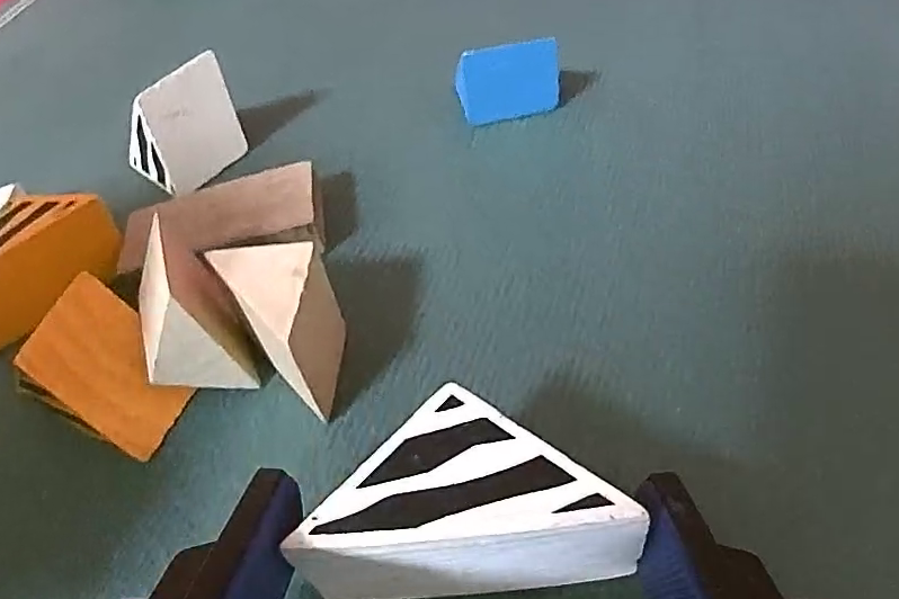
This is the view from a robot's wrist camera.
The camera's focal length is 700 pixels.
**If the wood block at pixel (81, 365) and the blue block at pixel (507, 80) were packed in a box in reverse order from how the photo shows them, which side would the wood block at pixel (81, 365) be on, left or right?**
right

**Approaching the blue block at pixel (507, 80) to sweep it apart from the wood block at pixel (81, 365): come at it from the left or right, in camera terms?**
left

